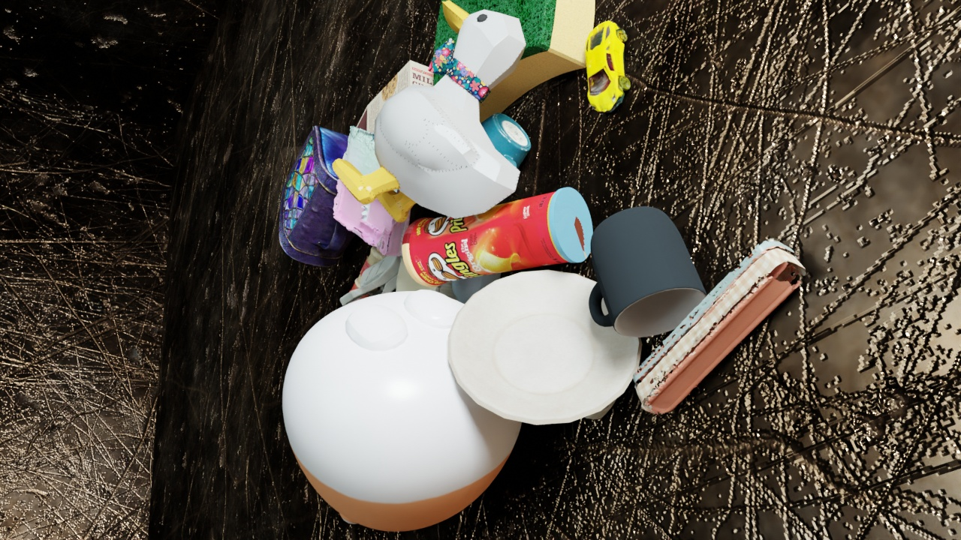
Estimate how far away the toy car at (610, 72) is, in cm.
76.5
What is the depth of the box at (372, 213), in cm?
104.2
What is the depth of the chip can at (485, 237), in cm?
79.1
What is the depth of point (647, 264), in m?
0.60
